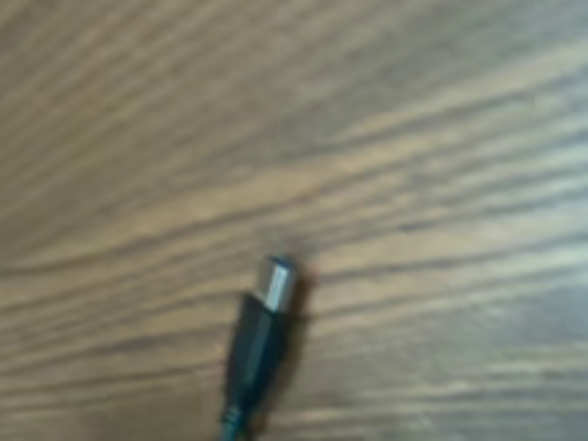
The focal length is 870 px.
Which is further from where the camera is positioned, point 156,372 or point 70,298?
point 70,298

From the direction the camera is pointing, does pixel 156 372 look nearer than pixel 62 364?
Yes

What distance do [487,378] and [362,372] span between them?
0.034m

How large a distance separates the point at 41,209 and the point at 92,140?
3.4 cm

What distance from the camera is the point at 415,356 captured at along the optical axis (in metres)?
0.219

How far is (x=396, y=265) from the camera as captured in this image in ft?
0.732

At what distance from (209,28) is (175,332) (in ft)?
0.304

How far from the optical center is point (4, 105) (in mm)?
316

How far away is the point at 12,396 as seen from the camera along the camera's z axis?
30.7 cm

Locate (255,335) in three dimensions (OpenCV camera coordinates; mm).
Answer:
(-11, 32, 241)

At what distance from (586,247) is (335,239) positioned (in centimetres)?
6.6

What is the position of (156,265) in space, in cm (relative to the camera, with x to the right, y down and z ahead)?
(-4.3, 1.4, 26.9)

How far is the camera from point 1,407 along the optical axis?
0.309m

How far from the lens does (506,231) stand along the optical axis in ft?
0.680

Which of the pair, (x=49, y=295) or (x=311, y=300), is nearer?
(x=311, y=300)

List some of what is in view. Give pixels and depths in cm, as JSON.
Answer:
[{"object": "plug", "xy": [271, 292], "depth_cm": 24.2}]

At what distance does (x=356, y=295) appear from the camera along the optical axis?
0.229m

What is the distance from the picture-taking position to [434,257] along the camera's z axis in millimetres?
217
